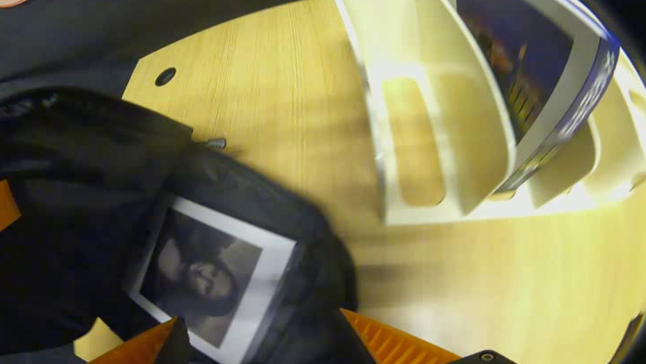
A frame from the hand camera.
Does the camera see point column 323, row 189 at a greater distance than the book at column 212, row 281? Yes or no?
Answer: Yes
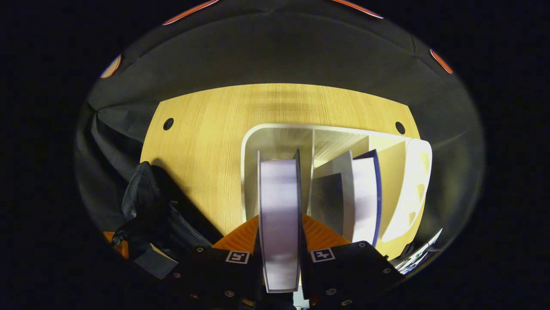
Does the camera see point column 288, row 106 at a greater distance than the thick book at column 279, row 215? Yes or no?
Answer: Yes
